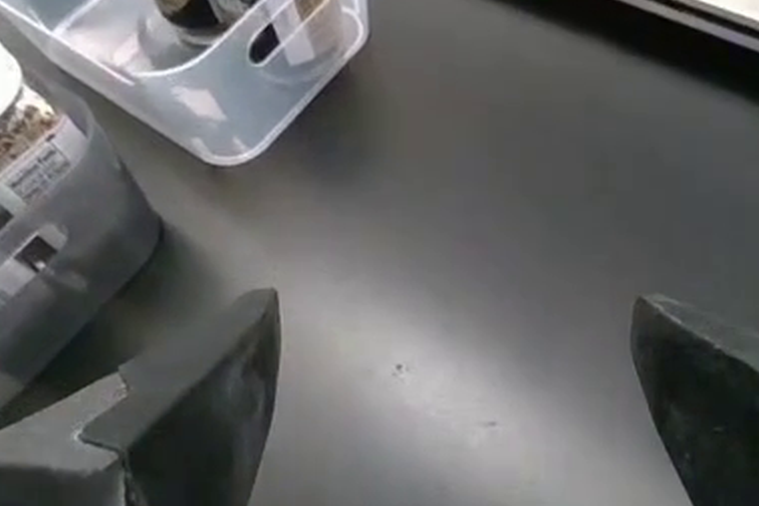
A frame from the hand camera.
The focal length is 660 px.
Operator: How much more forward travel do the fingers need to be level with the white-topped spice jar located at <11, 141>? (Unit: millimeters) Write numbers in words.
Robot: One hundred forty-six millimetres.
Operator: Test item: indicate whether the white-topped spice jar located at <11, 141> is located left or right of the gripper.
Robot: Left.
